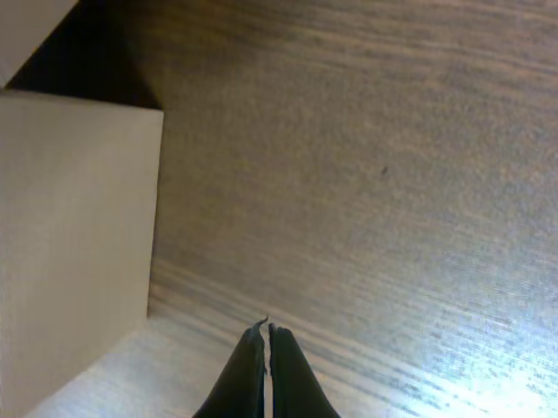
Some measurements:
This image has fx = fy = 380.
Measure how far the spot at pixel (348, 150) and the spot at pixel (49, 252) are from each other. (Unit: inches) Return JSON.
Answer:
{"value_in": 5.7}
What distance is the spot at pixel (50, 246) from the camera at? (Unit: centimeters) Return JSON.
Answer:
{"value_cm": 15.9}
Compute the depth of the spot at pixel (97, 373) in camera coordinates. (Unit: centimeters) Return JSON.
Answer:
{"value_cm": 26.4}
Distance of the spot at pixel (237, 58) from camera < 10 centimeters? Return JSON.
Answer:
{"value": false}
